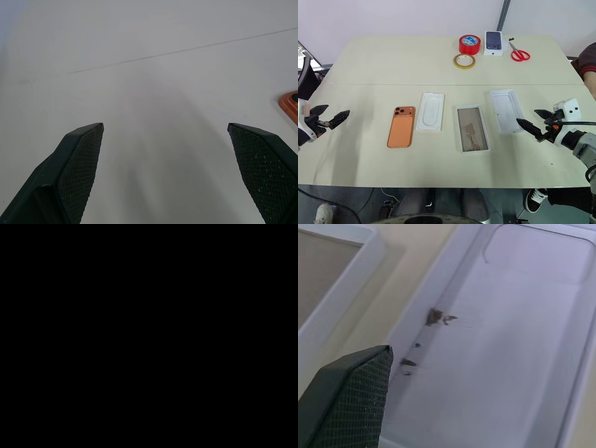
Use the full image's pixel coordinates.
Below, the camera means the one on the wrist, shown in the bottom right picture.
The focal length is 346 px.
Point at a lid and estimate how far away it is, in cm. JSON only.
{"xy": [521, 361], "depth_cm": 20.8}
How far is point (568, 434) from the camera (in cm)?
17.1
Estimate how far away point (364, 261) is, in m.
0.239
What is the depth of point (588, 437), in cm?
17.6
